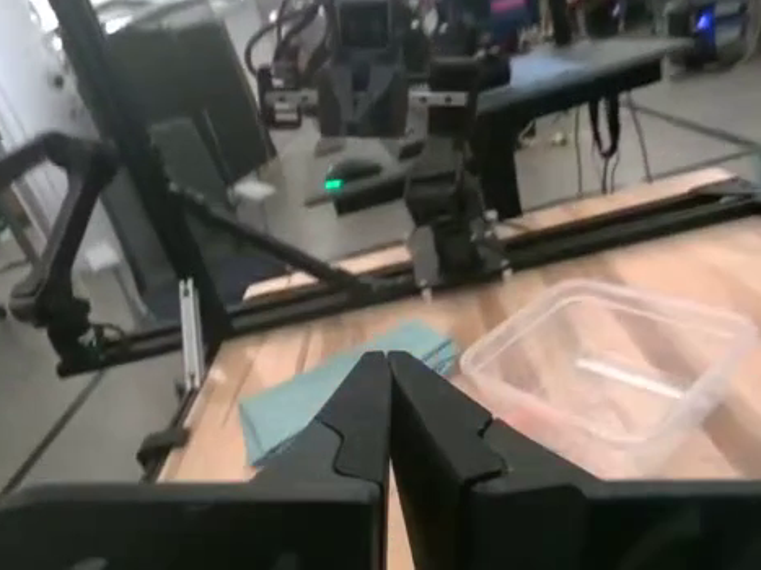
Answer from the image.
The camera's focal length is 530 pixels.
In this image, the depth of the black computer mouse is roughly 113 centimeters.
